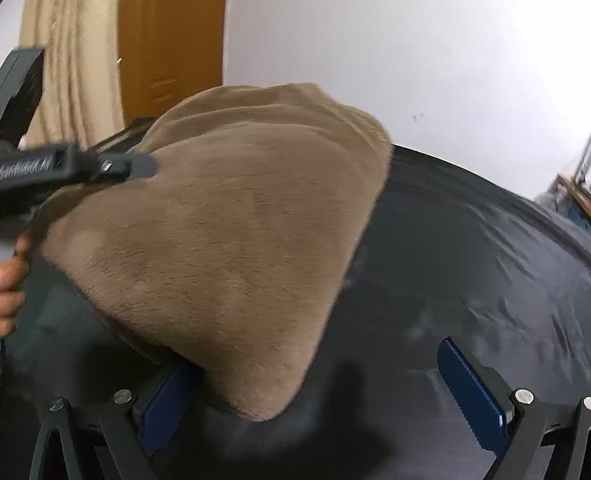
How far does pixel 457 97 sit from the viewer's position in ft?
3.754

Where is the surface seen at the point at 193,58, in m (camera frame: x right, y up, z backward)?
(-0.653, 1.120, -1.352)

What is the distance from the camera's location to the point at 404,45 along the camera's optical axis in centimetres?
108.5

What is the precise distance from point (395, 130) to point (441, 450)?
155.4 centimetres

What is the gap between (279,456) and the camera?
117mm

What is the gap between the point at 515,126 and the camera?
107.4cm

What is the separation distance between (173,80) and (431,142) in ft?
5.012

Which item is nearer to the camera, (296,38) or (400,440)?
(400,440)

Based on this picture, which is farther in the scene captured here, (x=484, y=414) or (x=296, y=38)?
(x=296, y=38)

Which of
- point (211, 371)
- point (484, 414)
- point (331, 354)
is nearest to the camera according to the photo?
point (484, 414)

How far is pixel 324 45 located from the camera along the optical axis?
1.243 metres

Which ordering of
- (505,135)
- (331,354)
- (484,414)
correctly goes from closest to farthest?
1. (484,414)
2. (331,354)
3. (505,135)

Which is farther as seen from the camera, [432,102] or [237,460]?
[432,102]

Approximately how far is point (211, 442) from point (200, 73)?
188.2cm

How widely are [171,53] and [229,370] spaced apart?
1.698 metres

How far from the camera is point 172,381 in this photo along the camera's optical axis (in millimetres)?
80

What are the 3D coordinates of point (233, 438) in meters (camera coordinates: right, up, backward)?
(-0.038, -0.112, -0.125)

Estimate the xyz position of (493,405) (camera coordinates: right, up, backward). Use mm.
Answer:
(59, -50, -56)

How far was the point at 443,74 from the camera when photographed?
1100 millimetres

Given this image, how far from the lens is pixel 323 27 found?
1178mm

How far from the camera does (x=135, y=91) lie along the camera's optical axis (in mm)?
1068

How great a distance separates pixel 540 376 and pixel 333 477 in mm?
189

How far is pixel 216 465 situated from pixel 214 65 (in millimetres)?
1959
